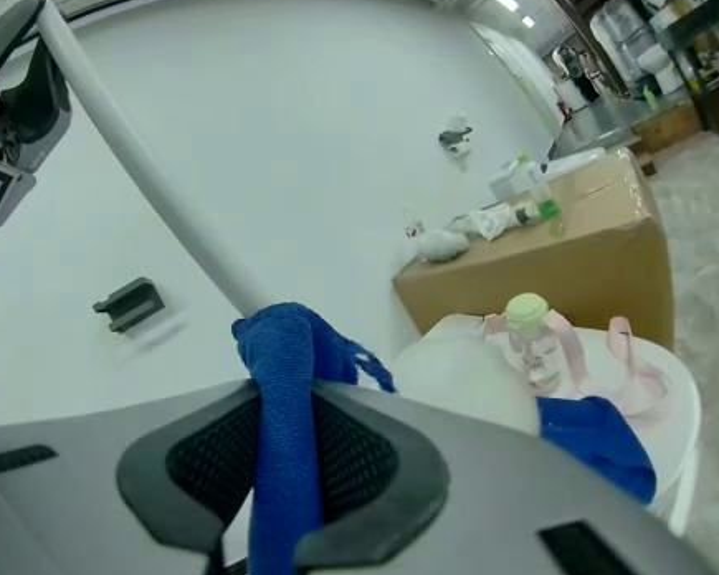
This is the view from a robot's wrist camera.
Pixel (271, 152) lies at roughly 0.824m from the camera.
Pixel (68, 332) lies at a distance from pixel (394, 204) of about 1.319m.
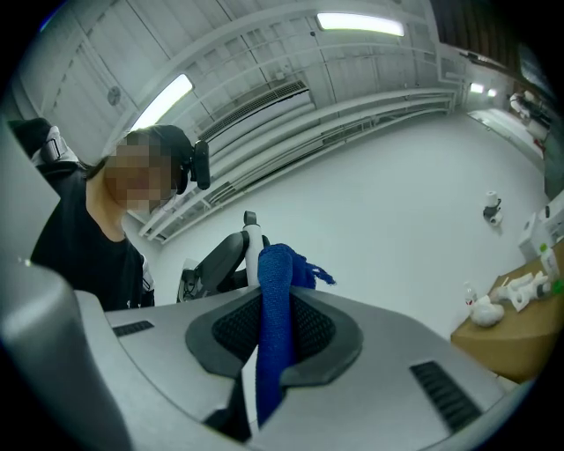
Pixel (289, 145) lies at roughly 1.316m from the camera.
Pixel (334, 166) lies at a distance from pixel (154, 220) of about 2.578m.
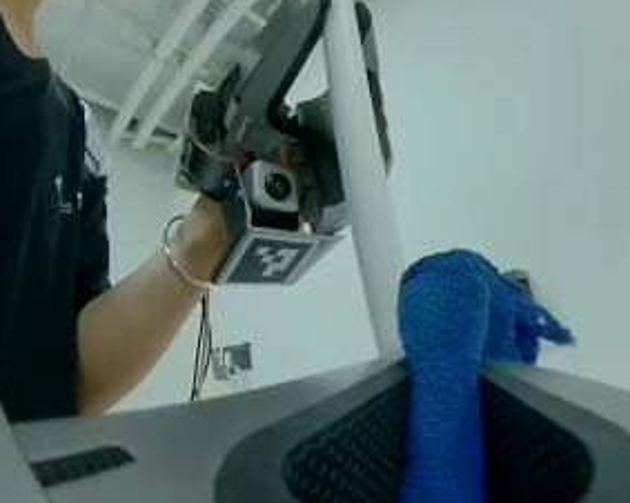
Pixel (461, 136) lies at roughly 0.821m from the camera.
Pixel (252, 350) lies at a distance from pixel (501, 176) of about 1.178m.
